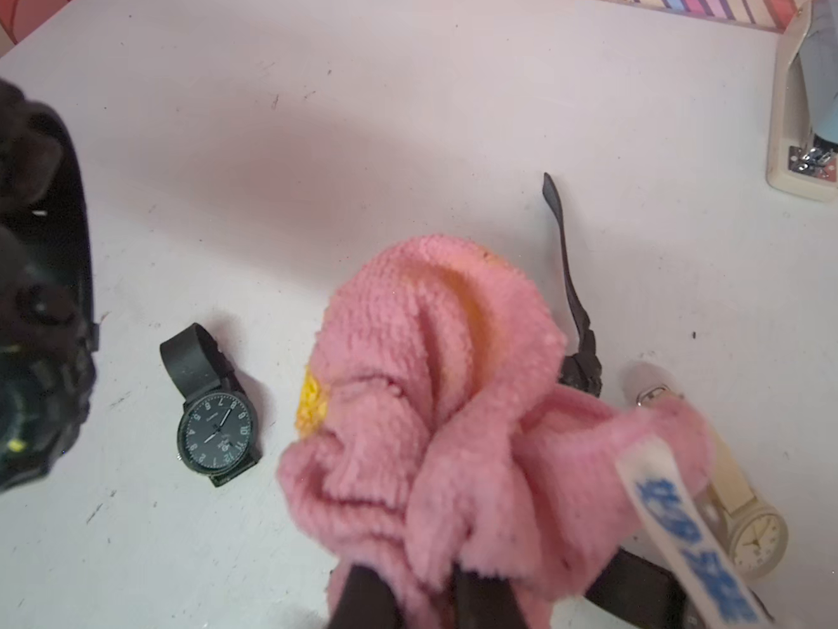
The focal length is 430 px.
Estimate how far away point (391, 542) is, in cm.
7.0
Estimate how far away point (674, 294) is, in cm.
25.5
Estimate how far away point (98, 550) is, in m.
0.21
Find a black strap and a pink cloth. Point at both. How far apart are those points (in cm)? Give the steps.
Black strap: at (196, 367), depth ≈ 23.2 cm
Pink cloth: at (455, 464), depth ≈ 7.3 cm
Difference in the image plane ≈ 13.4 cm
Depth difference = 23.2 - 7.3 = 15.9 cm
Straight-line distance = √(difference in the image plane² + depth difference²) = √(13.4² + 15.9²) = 20.8 cm
